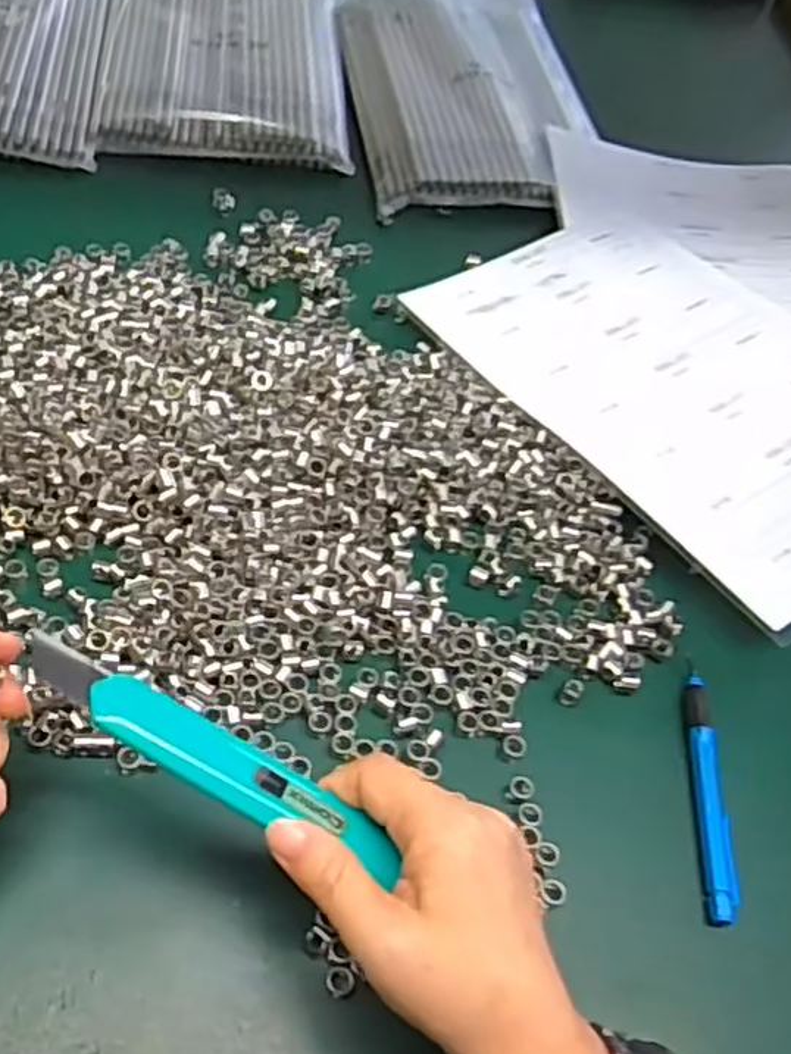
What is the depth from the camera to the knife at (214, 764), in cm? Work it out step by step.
Opposite edges: (26, 653), (401, 871)
Actual size across the view ≈ 14.7 cm
Apparent size = sqrt((401 - 26)^2 + (871 - 653)^2) = 434 px
Focal length ≈ 900 px
Depth = focal length * actual size / apparent size = 900 * 14.7 / 434 = 30.5 cm
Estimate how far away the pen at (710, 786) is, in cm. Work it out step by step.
Opposite edges: (694, 674), (725, 928)
Actual size across the view ≈ 11.4 cm
Apparent size = sqrt((725 - 694)^2 + (928 - 674)^2) = 256 px
Depth = focal length * actual size / apparent size = 900 * 11.4 / 256 = 40.1 cm
